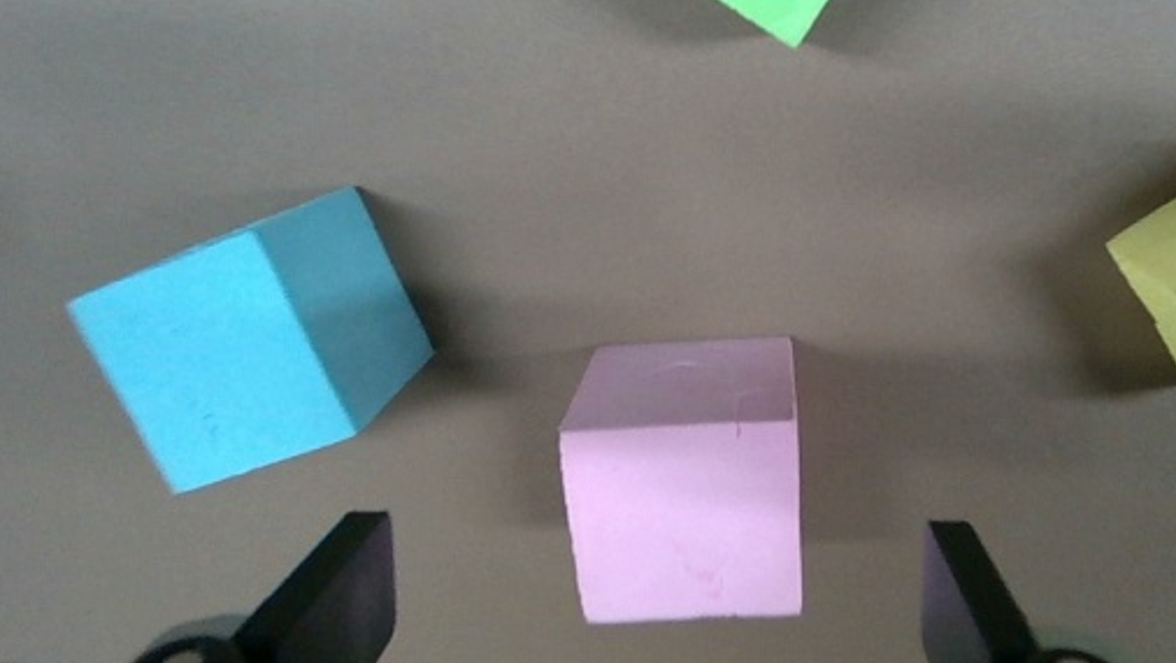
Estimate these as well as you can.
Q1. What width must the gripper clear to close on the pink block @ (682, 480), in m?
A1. The pink block @ (682, 480): about 0.063 metres.

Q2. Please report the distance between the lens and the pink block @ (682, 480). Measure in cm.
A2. Somewhere near 23.9 centimetres.

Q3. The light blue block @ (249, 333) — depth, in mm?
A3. Approximately 234 millimetres.

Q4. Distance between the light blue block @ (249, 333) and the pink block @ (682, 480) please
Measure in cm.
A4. I'd say 12.0 centimetres.

